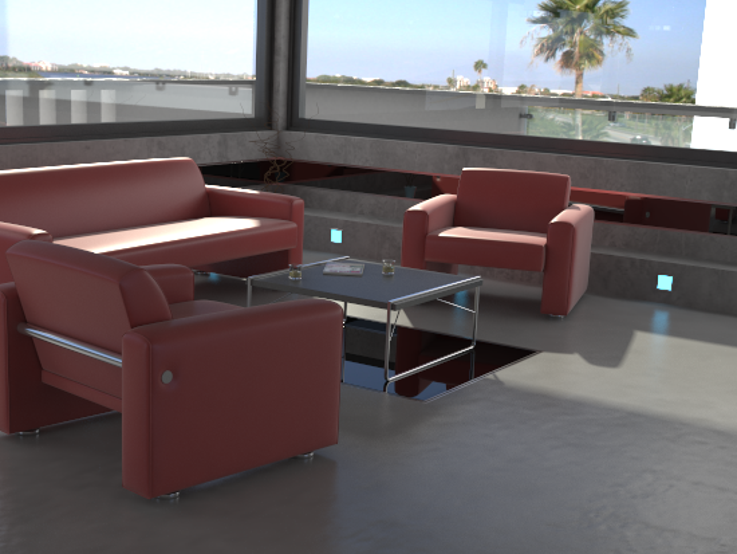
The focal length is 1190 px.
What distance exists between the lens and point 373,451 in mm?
5159

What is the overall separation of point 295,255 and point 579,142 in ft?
8.36

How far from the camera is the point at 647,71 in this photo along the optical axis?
9.19 meters

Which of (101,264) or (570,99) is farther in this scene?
(570,99)

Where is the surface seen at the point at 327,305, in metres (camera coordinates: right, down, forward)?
(-0.17, 0.12, 4.95)

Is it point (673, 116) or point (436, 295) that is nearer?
point (436, 295)

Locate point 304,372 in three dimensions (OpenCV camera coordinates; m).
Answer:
(-0.26, 0.39, 4.86)

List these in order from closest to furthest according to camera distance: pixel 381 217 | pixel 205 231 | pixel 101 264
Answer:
pixel 101 264
pixel 205 231
pixel 381 217

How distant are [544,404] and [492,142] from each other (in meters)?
4.26

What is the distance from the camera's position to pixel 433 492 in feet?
15.4

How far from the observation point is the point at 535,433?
5520mm

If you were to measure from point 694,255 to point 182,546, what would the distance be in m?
5.90

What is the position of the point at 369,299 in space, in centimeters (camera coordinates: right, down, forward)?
(0, 12, 628)

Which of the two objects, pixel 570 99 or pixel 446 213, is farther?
pixel 570 99

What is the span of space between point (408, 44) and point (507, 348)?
13.0ft

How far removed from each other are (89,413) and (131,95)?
15.2 feet

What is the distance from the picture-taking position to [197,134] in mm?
9992

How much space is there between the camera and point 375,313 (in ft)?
26.1

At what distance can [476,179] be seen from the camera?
29.0 feet

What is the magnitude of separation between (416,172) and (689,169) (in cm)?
233

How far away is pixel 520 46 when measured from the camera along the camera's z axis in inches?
383

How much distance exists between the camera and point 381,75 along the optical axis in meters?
10.4

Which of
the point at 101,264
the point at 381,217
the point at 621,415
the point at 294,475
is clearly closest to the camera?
the point at 101,264
